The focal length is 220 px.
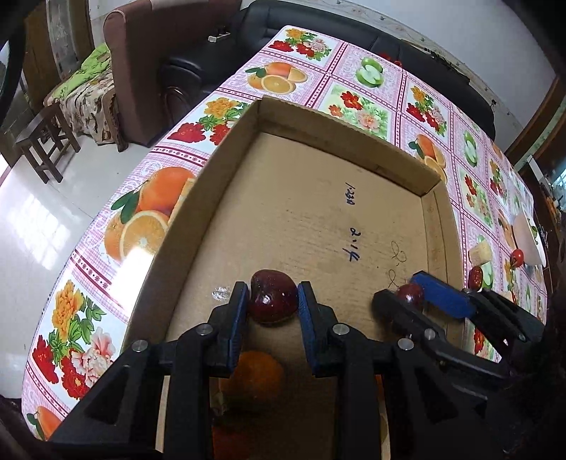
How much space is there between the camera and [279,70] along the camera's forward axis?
0.813 ft

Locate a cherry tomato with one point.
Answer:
(517, 255)

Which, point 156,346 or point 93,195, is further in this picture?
point 93,195

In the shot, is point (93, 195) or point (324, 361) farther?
point (93, 195)

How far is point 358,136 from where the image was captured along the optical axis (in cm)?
17.3

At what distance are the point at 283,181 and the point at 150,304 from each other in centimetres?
13.0

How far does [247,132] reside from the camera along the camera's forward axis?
17.1cm

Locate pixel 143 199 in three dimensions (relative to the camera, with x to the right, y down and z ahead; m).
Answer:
(-0.099, -0.025, 0.146)

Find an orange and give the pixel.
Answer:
(253,380)

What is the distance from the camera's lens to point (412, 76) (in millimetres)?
274

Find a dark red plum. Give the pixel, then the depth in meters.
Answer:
[272,301], 0.108 meters

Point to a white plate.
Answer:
(527, 241)

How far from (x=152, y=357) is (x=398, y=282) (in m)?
0.169

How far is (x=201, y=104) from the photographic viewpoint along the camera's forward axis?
210 millimetres

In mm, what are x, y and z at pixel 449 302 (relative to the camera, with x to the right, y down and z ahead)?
(123, 49, 108)

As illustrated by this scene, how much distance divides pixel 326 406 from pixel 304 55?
42.2 cm

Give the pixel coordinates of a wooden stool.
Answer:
(37, 126)

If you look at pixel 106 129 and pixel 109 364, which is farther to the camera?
pixel 106 129

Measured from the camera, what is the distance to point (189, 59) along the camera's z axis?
0.766m

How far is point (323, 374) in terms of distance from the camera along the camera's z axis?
6.4cm

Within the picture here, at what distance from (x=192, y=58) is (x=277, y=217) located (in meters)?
1.122

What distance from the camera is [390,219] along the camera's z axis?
0.175 m

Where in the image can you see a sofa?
(259, 29)
